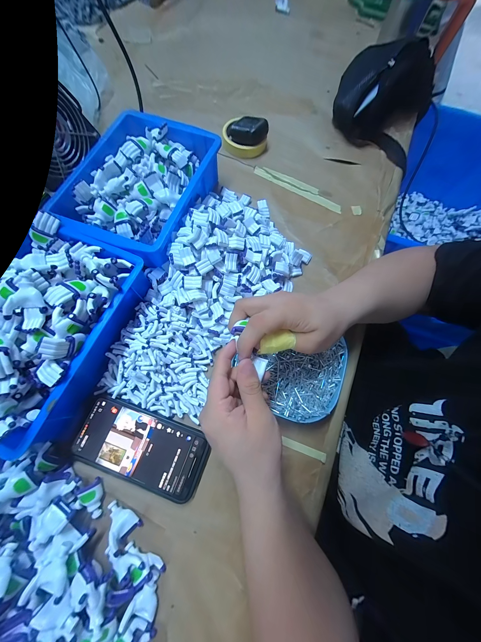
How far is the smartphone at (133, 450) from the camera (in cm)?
27.8
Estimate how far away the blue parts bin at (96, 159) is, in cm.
35.8
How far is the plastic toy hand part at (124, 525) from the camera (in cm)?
25.1
